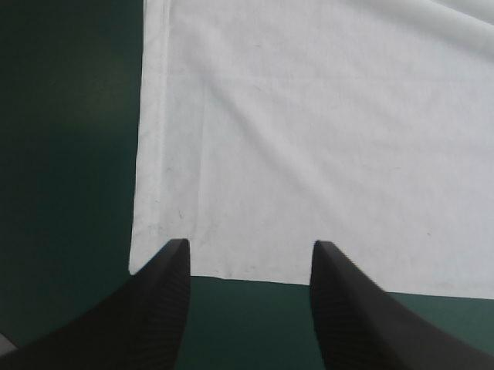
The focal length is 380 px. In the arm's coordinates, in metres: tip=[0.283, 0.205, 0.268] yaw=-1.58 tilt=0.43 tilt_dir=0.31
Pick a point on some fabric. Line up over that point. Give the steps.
Fabric: at (302, 122)
Spot straight below the gripper: (279, 219)
Offset right in the picture ≈ 0.017 m
Offset up in the picture ≈ 0.076 m
Picture right, in the arm's axes = (cos(yaw), sin(yaw)) = (cos(-1.58), sin(-1.58)) = (-0.009, -1.000)
Picture up, in the arm's axes = (-sin(yaw), cos(yaw)) = (1.000, -0.009)
Move = offset right * picture right + offset up * picture up = 0.017 * (-0.009, -1.000) + 0.076 * (1.000, -0.009) = (0.076, -0.018) m
Target = tip + move = (0.283, 0.205) + (0.076, -0.018) = (0.359, 0.187) m
Distance to move = sqrt(0.076^2 + (-0.018)^2) = 0.078 m
Already lined up (within 0.02 m)? 0.078 >= 0.02, so no
